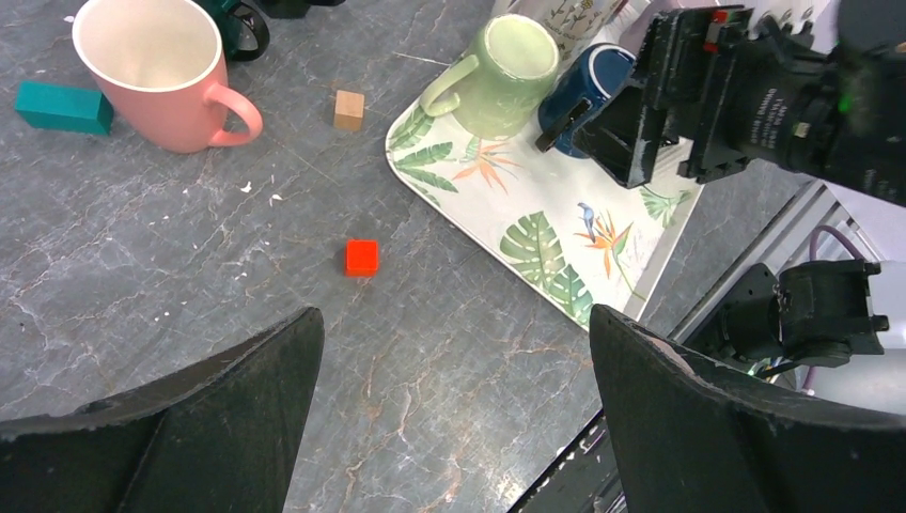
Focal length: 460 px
Q1. Listing them right to left as the camera sees them, which should I name first, the blue mug seen at <598, 72> or the pink mug seen at <149, 47>?
A1. the blue mug

Q2. Which of the two gets the smaller horizontal pixel coordinate, the blue mug seen at <598, 72> or the pink mug seen at <149, 47>?
A2. the pink mug

